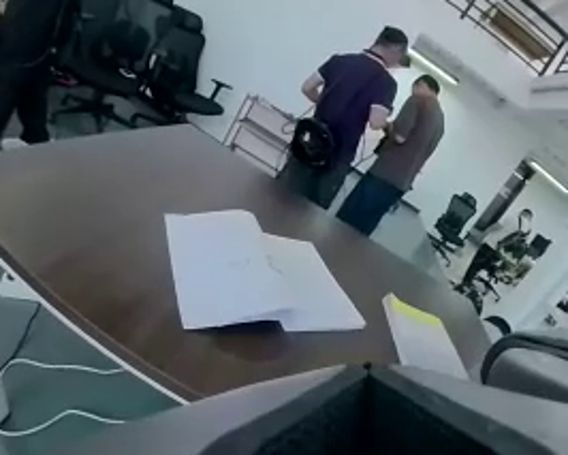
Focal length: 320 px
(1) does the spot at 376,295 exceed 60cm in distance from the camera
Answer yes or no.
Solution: Yes
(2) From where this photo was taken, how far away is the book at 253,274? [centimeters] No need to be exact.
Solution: 53
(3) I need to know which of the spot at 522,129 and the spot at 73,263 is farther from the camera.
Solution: spot at 522,129
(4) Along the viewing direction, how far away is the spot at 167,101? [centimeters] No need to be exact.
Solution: 245
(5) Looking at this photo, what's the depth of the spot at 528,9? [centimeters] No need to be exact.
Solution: 320
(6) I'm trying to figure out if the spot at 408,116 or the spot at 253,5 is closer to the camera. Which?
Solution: spot at 408,116
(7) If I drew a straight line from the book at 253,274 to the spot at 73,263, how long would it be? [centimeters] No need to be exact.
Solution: 26
